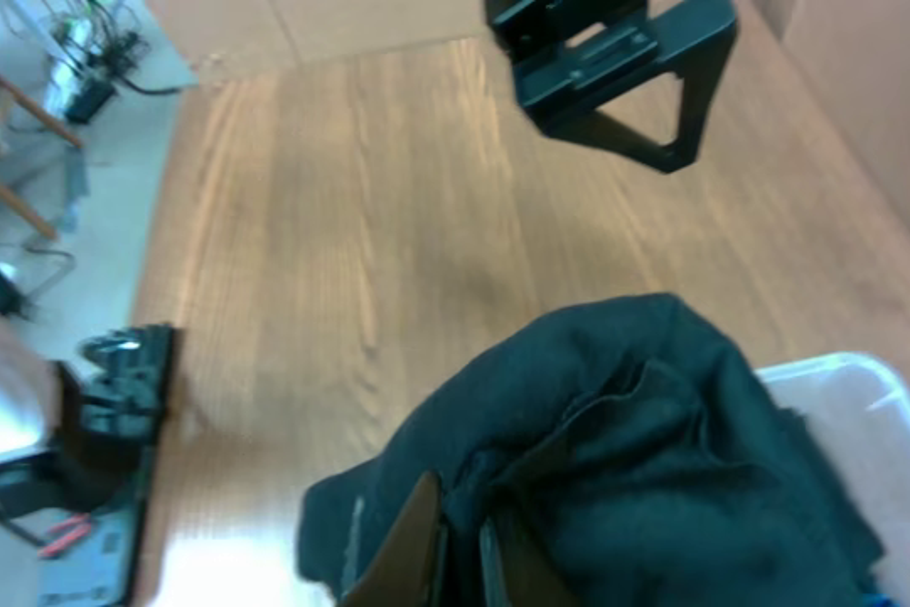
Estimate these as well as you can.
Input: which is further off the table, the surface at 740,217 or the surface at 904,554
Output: the surface at 904,554
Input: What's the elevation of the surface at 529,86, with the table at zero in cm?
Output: 34.7 cm
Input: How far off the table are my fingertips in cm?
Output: 37.3 cm
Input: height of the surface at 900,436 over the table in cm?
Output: 12.6 cm
